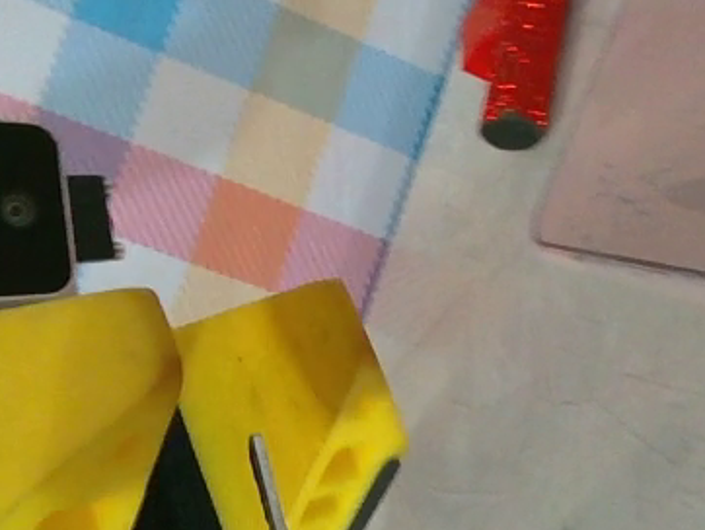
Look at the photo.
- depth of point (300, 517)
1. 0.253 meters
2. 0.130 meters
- 2.
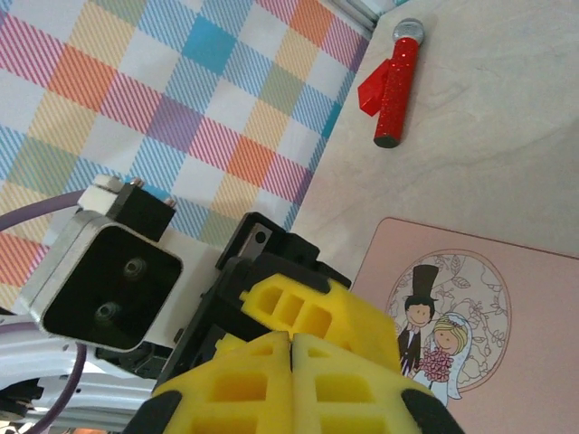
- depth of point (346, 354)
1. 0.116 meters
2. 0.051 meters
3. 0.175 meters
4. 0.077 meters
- 4.
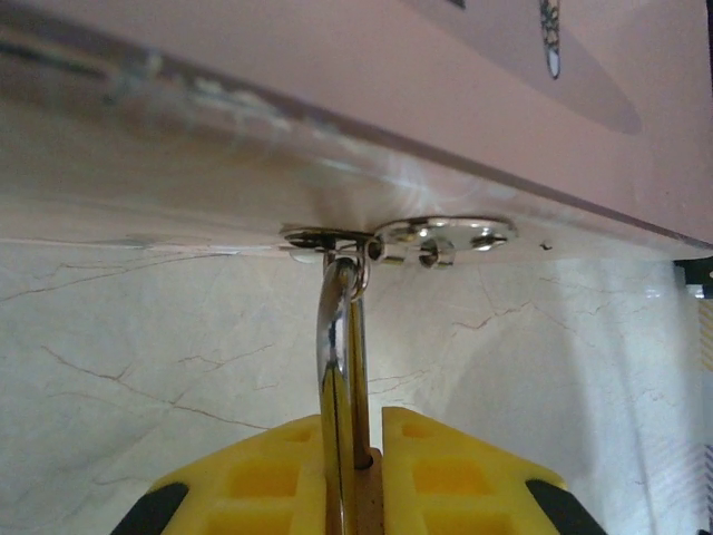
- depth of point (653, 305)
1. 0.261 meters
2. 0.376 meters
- 2.
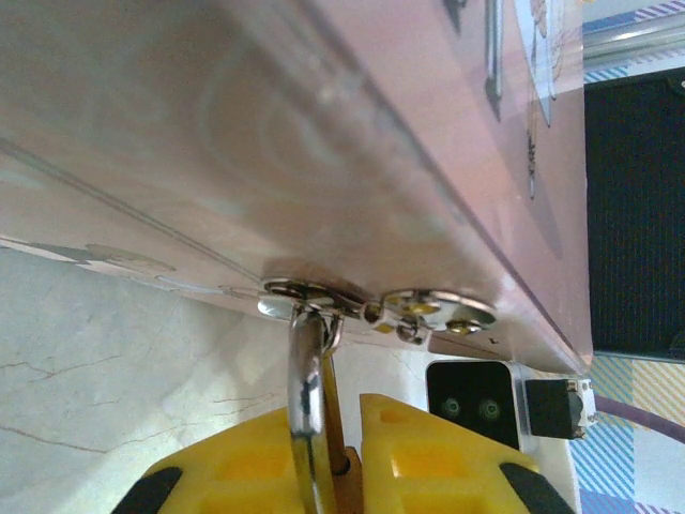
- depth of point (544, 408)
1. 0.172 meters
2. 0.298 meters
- 1.
